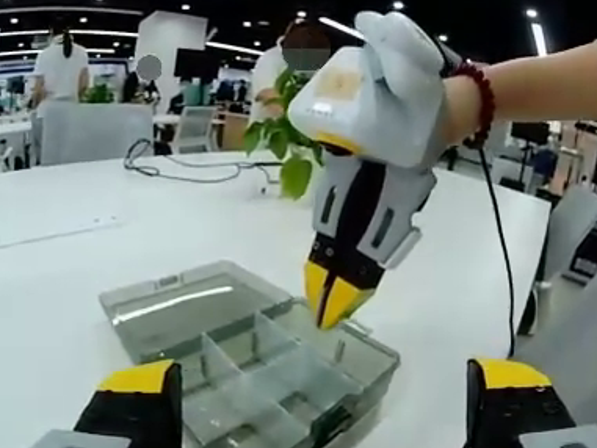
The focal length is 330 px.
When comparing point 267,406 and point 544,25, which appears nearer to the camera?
point 267,406

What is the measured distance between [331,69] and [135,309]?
259 mm

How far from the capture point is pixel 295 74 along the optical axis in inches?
29.00

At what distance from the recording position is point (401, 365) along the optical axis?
283 mm

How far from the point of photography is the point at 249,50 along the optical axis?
5.53 meters

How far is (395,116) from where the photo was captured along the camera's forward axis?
145 millimetres

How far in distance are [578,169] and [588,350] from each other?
5.16m

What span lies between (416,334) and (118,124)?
118.2 centimetres

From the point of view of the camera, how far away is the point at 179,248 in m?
0.47

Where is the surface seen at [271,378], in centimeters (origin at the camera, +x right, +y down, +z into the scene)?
(-2.3, 12.5, 24.7)

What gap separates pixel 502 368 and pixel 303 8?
5793 millimetres

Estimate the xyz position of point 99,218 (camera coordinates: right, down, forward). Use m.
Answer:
(-0.361, -0.009, 0.521)

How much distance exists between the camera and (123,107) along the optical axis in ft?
3.47

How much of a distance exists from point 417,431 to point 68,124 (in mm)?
1248

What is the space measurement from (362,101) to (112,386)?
14.8 centimetres

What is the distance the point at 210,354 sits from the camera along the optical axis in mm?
226

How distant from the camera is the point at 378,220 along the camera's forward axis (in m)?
0.20

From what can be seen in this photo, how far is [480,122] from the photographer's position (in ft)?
0.61

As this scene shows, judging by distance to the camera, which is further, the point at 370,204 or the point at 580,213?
the point at 580,213

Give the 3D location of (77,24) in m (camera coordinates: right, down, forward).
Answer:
(-4.147, -3.605, 4.217)

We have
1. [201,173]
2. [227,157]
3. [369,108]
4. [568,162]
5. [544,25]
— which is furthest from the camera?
[568,162]

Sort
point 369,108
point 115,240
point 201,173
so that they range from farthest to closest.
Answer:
point 201,173
point 115,240
point 369,108

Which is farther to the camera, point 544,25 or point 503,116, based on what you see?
point 544,25
